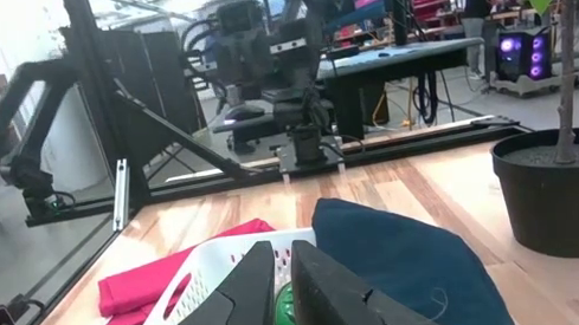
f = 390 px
### quick check: the blue cloth at (399, 268) left or right of the tool tip
Answer in a sentence.
In this image, the blue cloth at (399, 268) sits on the gripper's right.

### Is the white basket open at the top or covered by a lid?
Open at the top

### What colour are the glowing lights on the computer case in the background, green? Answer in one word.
Purple

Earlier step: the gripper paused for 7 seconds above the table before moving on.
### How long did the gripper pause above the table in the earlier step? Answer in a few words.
7 seconds

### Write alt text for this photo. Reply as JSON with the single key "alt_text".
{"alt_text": "View from a robot gripper over a wooden tabletop with a basket and pieces of cloth, with robot arms behind."}

